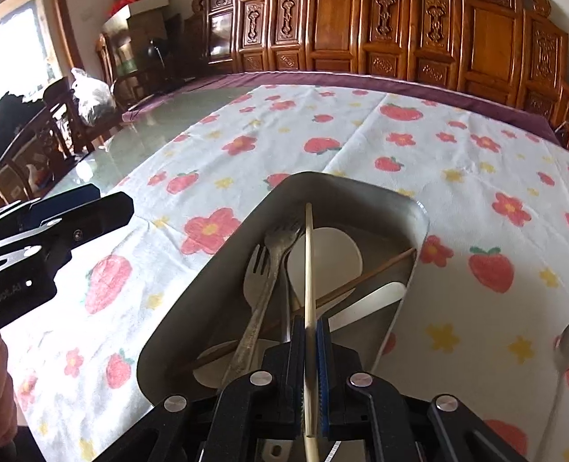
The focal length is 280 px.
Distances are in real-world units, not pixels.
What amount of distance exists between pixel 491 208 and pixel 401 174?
11.5 cm

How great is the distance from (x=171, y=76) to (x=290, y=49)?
0.798 meters

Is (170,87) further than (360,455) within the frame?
Yes

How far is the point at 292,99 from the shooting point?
535 millimetres

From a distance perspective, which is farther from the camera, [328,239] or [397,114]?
[397,114]

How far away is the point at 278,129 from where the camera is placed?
428 mm

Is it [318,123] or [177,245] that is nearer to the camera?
[177,245]

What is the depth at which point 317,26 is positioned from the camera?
103.6cm

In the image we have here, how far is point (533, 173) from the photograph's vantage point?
0.278m

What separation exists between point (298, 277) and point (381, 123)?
1.080 feet

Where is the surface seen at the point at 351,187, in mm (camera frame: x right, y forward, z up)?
(54, 217, 36)

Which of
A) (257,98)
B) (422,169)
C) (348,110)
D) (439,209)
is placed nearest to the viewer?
(439,209)

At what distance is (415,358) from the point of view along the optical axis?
0.517 ft

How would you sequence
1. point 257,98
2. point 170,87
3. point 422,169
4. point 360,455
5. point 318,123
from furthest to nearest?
point 170,87
point 257,98
point 318,123
point 422,169
point 360,455

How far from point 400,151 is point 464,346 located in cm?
26.6

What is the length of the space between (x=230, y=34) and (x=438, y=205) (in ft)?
5.269

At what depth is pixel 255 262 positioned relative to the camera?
8.30 inches

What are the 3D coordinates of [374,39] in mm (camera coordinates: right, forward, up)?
(363, 939, 851)

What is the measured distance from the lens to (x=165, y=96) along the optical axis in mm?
1279

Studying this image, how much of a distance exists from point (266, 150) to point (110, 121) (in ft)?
5.134

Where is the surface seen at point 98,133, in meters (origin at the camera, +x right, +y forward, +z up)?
(-1.141, 1.320, 0.621)

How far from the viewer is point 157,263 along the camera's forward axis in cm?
26.2

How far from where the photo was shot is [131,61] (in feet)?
4.287
